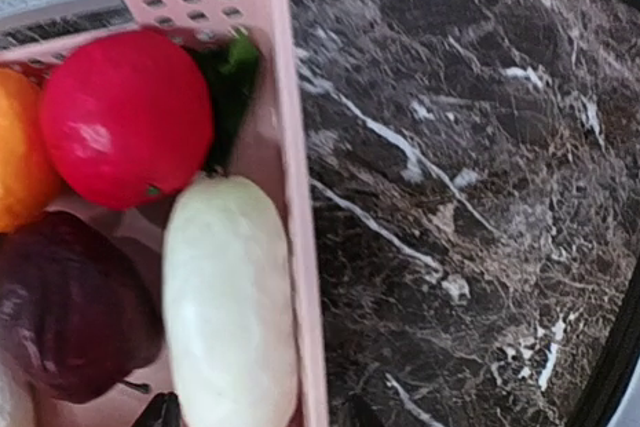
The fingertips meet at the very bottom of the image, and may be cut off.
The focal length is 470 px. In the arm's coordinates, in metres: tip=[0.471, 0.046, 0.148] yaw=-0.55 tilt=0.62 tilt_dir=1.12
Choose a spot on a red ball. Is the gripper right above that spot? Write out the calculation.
Red ball: at (127, 127)
Where the gripper would land: (275, 347)
Gap right in the picture ≈ -0.054 m
Gap up in the picture ≈ 0.083 m
Picture right, in the arm's axes = (cos(yaw), sin(yaw)) = (cos(-0.55), sin(-0.55)) = (0.853, -0.523)
Picture up, in the arm's axes = (-sin(yaw), cos(yaw)) = (0.523, 0.853)
Move = gap right × picture right + gap up × picture up = -0.054 × (0.853, -0.523) + 0.083 × (0.523, 0.853) = (-0.003, 0.099) m
Target = tip + move = (0.471, 0.046) + (-0.003, 0.099) = (0.468, 0.145) m
Length of the move = √((-0.003)² + 0.099²) = 0.099 m
Lined up (within 0.02 m)? 0.099 ≥ 0.02, so no
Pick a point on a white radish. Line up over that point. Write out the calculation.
White radish: at (229, 313)
Where the gripper would land: (275, 347)
Gap right in the picture ≈ -0.018 m
Gap up in the picture ≈ 0.014 m
Picture right, in the arm's axes = (cos(yaw), sin(yaw)) = (cos(-0.55), sin(-0.55)) = (0.853, -0.523)
Picture up, in the arm's axes = (-sin(yaw), cos(yaw)) = (0.523, 0.853)
Move = gap right × picture right + gap up × picture up = -0.018 × (0.853, -0.523) + 0.014 × (0.523, 0.853) = (-0.008, 0.021) m
Target = tip + move = (0.471, 0.046) + (-0.008, 0.021) = (0.463, 0.067) m
Length of the move = √((-0.008)² + 0.021²) = 0.022 m
Lined up before moving (within 0.02 m)? 0.022 ≥ 0.02, so no
